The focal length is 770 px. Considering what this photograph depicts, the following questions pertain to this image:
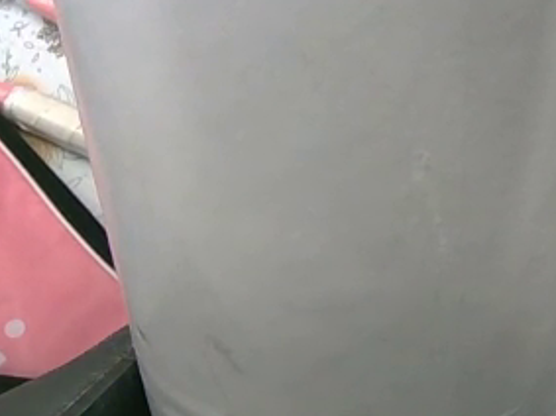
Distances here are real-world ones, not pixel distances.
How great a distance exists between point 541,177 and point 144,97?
3.9 centimetres

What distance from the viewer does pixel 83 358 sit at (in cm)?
11.7

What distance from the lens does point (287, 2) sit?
0.065 m

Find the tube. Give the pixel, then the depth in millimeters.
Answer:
(372, 146), 70 millimeters

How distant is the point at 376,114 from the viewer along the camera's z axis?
6.8cm

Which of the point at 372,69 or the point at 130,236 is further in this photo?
the point at 130,236

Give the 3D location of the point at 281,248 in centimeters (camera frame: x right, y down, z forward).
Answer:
(0.1, 0.4, 7.6)

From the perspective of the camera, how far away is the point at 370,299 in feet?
0.251

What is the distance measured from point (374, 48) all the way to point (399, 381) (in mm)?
36

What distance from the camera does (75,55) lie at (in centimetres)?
8.3

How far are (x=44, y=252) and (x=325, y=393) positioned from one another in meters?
0.382

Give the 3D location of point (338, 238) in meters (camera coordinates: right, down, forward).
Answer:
(0.006, 0.003, 0.074)

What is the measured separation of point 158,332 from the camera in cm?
9.4

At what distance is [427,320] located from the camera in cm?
7.8

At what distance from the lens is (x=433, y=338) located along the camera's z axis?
0.258 ft

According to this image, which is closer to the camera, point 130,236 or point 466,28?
point 466,28
